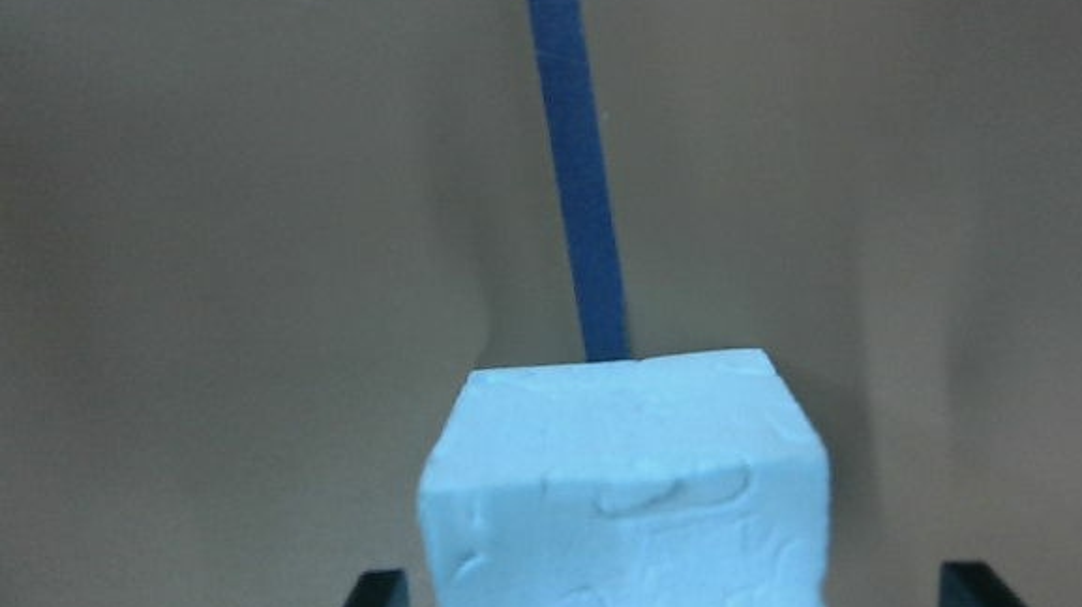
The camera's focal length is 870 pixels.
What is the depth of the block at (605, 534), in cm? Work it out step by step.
Physical size ≈ 5.7 cm
Endpoints: (424, 534), (827, 534)
Apparent size = 827 − 424 = 403 px
Distance = focal length × physical size / apparent size = 870 × 5.7 / 403 = 12.3 cm
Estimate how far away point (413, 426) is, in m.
0.19
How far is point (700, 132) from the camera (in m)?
0.17
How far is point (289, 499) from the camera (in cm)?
19.0
